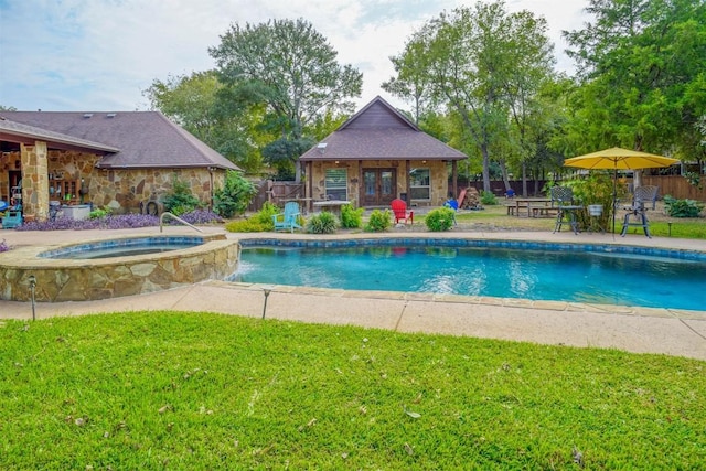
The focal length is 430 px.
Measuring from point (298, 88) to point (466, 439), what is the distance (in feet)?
102

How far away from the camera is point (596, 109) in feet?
51.3

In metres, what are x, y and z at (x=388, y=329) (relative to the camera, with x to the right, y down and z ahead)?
(0.33, 0.86, 3.94)

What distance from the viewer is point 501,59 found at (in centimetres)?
2348

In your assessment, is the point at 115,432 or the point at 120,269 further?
the point at 120,269

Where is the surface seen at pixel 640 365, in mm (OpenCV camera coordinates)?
(2058, 932, 3064)

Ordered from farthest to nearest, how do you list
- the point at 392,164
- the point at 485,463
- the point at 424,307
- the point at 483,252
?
the point at 392,164 → the point at 483,252 → the point at 424,307 → the point at 485,463

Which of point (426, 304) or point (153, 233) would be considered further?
point (153, 233)

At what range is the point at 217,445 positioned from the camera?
2191 mm

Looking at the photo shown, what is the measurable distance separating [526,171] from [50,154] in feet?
95.9

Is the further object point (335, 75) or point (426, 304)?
point (335, 75)

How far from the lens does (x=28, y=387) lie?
274 centimetres

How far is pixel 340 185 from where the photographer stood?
64.4 ft

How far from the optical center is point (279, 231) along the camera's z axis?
12.4 m

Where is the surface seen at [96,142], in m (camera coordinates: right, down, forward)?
(-9.98, -3.61, 16.66)

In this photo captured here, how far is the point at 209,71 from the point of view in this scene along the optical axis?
38.6m

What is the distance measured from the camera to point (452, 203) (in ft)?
54.7

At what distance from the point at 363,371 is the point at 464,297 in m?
2.46

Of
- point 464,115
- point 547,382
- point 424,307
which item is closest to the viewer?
point 547,382

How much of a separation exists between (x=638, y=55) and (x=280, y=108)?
22.5 meters

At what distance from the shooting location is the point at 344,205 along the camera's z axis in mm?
13297

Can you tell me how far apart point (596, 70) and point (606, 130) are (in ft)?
8.43

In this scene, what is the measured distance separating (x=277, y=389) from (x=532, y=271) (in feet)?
22.3
